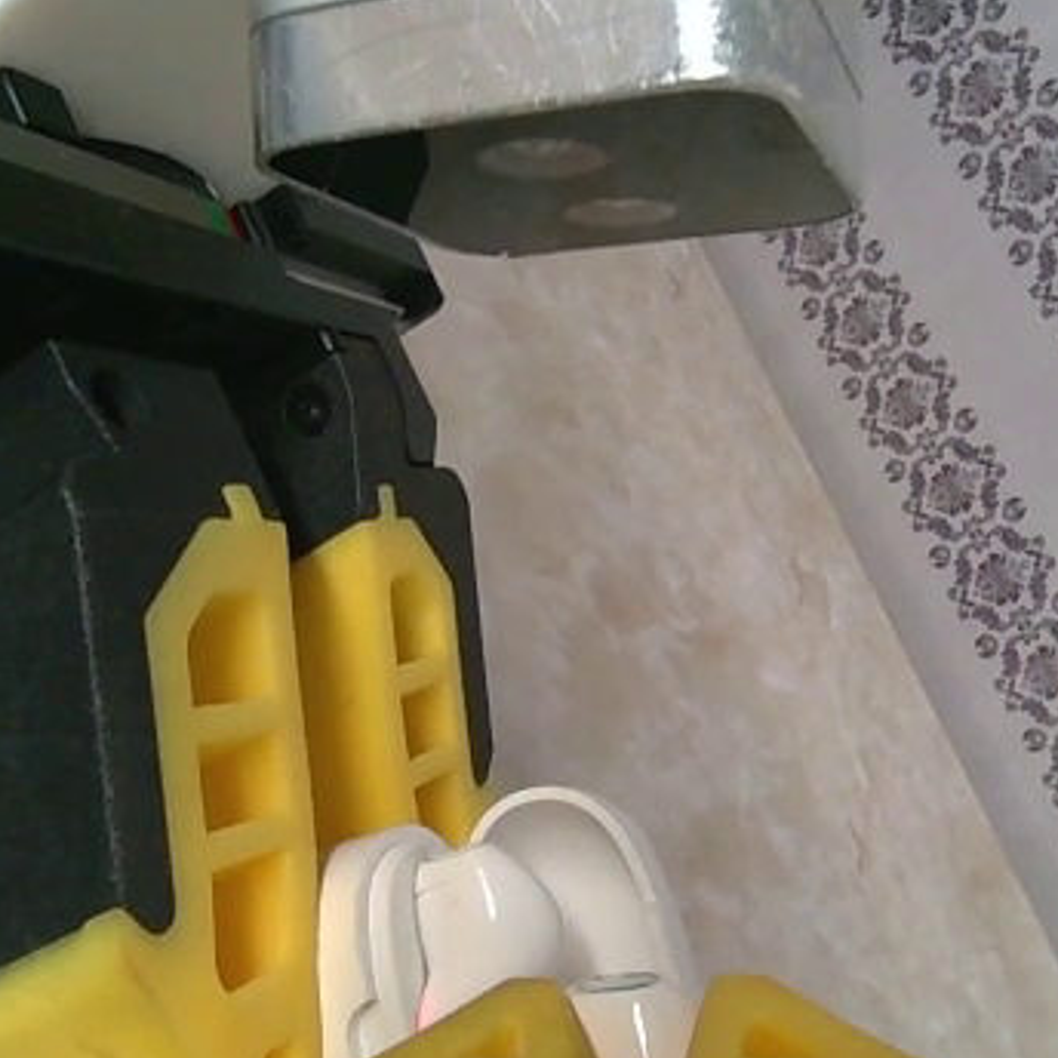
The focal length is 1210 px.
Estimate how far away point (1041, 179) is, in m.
0.656
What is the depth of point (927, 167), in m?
0.704
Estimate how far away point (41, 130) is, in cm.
10.2
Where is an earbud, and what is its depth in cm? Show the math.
Position in the image: (490, 921)
Endpoints: (420, 938), (561, 934)
Apparent size = √((561 - 420)² + (938 - 934)²) = 141 px
Physical size ≈ 1.3 cm
Distance from the camera = focal length × physical size / apparent size = 1210 × 1.3 / 141 = 11.2 cm
